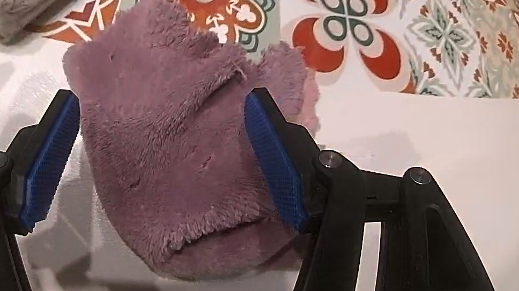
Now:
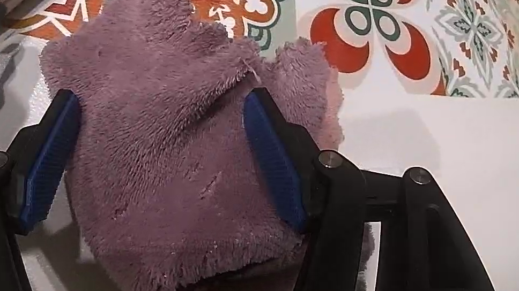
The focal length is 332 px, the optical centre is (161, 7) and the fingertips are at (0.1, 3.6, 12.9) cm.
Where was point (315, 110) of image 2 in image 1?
[293, 102]
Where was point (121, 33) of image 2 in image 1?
[130, 40]
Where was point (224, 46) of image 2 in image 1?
[217, 50]
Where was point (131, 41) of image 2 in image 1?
[138, 47]
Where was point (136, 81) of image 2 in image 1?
[144, 79]
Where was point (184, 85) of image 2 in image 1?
[185, 82]
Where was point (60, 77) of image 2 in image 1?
[78, 77]
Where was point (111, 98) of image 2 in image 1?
[123, 93]
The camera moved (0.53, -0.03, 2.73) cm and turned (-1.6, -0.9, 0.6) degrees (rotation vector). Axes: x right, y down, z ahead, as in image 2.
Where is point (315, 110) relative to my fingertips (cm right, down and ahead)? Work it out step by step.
In image 1: (293, 102)
Lens distortion: too large to triangulate
Depth ≈ 11.1 cm
Right of the camera ≈ 5.8 cm
Down from the camera ≈ 3.9 cm
From the fingertips = (right, down, depth) - fingertips = (5.8, 3.9, 11.1) - (0.1, 3.6, 12.9) = (5.7, 0.3, -1.8) cm
If I closed now, would that point be between the fingertips? no
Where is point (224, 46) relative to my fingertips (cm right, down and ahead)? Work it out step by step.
In image 1: (217, 50)
Lens distortion: small
With the camera's turn undone = (217, 50) rotated by (1.6, 0.9, -0.6) degrees = (223, 40)
Shift in y = 40 - 46 = -6 px, too small to triangulate
Depth ≈ 12.3 cm
Right of the camera = (x - centre x) * depth / focal length = (224 - 161) * 12.3 / 332 = 2.3 cm
Down from the camera = (y - centre y) * depth / focal length = (46 - 7) * 12.3 / 332 = 1.4 cm
From the fingertips = (right, down, depth) - fingertips = (2.3, 1.4, 12.3) - (0.1, 3.6, 12.9) = (2.2, -2.2, -0.6) cm
If I closed now, would that point be between the fingertips? no
